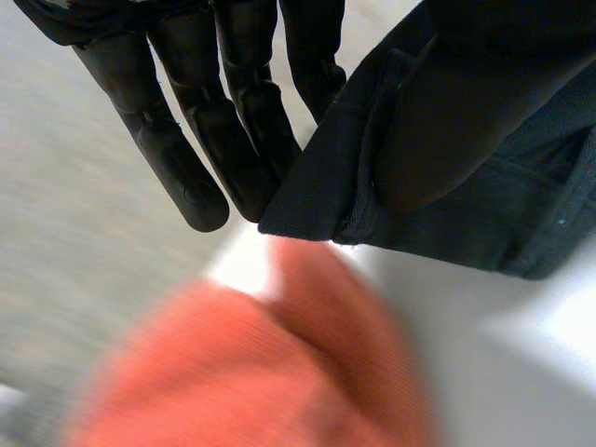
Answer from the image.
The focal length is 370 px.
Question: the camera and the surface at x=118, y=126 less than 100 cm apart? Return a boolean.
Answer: true

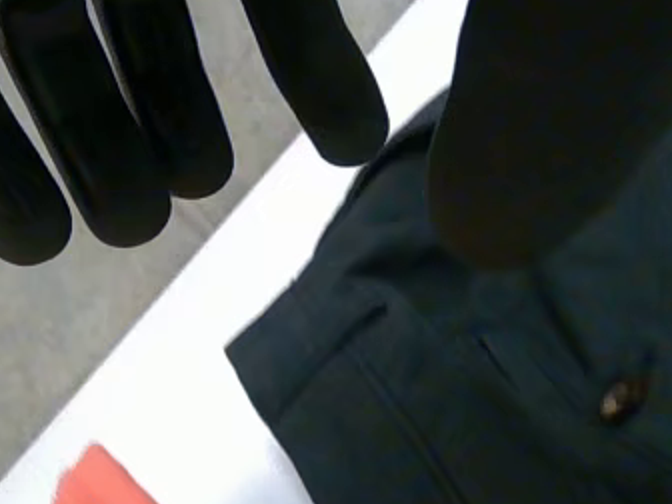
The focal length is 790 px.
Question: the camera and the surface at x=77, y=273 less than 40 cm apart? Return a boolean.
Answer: false

